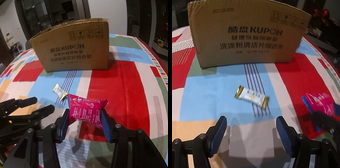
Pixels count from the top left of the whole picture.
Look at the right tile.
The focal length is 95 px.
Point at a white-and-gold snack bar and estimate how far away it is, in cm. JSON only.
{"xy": [252, 97], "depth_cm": 16.1}
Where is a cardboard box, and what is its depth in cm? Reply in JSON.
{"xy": [248, 33], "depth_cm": 14.6}
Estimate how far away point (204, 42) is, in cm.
13.8
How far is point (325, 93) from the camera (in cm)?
20.7
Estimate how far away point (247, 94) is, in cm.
16.4
